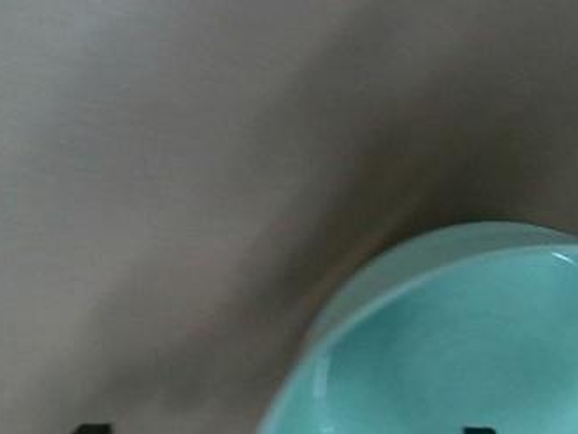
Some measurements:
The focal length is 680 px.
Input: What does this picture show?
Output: A blurry close view of part of a shiny teal bowl or cup on a plain grey-brown surface, with soft shadows beside it.
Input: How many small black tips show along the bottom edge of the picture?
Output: Two
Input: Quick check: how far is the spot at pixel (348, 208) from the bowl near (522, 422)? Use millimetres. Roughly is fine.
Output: Around 85 millimeters.
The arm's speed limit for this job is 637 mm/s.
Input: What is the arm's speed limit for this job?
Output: 637 mm/s
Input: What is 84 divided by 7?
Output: 12
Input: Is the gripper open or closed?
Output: Open
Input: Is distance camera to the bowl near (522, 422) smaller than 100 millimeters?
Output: no
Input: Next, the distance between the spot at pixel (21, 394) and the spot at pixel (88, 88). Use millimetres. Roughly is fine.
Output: My estimate is 89 millimeters.
